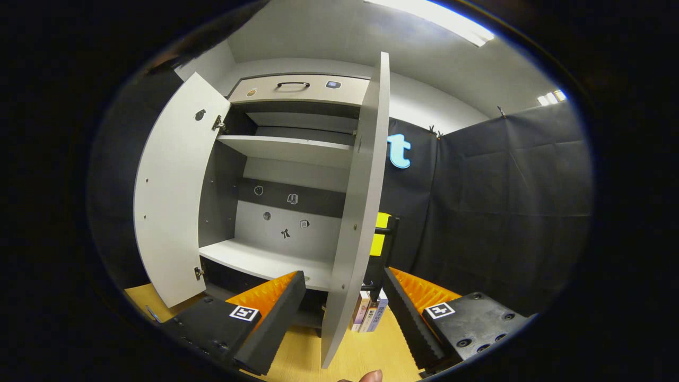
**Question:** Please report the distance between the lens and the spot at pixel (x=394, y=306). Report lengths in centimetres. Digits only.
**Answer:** 9.4

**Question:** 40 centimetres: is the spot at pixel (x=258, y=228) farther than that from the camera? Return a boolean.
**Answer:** true

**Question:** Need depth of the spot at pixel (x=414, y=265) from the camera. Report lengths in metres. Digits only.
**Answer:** 1.068

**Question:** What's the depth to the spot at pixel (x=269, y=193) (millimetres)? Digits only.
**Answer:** 732

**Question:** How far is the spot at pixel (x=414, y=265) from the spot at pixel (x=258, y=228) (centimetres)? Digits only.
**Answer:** 107.0

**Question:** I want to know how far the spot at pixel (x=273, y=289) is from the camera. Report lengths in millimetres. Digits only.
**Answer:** 102

